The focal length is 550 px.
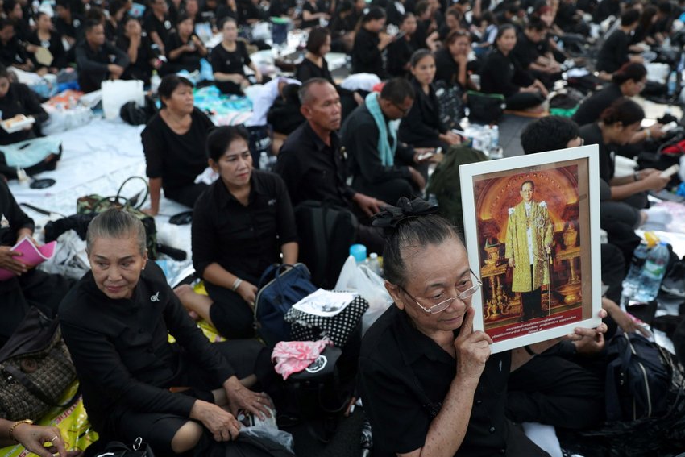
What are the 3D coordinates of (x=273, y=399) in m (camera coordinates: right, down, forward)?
(-0.40, 0.98, 3.18)

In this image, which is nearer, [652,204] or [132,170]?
[652,204]

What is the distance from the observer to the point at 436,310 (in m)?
1.71

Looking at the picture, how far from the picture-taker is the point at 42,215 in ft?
17.0

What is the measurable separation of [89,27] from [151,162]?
432 cm

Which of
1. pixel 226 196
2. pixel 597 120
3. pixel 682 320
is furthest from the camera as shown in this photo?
pixel 597 120

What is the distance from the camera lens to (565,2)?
43.2ft

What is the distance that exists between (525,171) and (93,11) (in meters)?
9.05

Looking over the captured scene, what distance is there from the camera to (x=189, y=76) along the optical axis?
354 inches

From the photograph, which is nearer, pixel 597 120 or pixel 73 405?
pixel 73 405

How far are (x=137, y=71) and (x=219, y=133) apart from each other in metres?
6.09

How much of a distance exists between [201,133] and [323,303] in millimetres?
2759

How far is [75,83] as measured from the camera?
865 centimetres

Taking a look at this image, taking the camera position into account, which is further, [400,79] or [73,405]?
[400,79]

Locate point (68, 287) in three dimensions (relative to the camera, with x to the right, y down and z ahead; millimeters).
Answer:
(-1899, 408, 3857)

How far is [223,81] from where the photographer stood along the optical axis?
27.0ft

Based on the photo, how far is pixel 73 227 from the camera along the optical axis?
4.22 m

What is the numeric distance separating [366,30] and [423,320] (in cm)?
773

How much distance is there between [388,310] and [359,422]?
4.59 ft

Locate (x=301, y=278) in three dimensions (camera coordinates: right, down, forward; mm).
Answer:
(-255, 315, 3473)

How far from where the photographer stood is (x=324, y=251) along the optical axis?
3.89 meters

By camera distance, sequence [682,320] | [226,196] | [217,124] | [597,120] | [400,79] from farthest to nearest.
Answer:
[217,124] → [597,120] → [400,79] → [226,196] → [682,320]

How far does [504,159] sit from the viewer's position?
1696 millimetres
